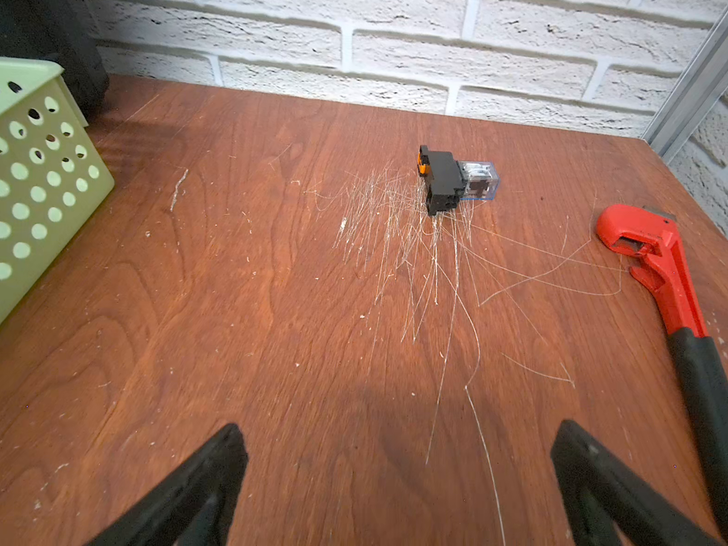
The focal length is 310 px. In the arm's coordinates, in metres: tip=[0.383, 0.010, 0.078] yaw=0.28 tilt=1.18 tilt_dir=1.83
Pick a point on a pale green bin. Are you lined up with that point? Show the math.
Pale green bin: pixel (42, 180)
Spot straight below the gripper: (387, 481)
Gap right in the image ≈ -0.219 m
Gap up in the image ≈ 0.141 m
Image right, in the arm's axes = (cos(yaw), sin(yaw)) = (cos(0.28), sin(0.28)) = (0.961, 0.276)
Image up, in the arm's axes = (-sin(yaw), cos(yaw)) = (-0.276, 0.961)
Move = gap right × image right + gap up × image up = -0.219 × (0.961, 0.276) + 0.141 × (-0.276, 0.961) = (-0.249, 0.075) m
New position = tip + move = (0.383, 0.010) + (-0.249, 0.075) = (0.134, 0.085) m
Distance to move = √((-0.249)² + 0.075²) = 0.260 m
Lined up (within 0.02 m)? 0.260 ≥ 0.02, so no
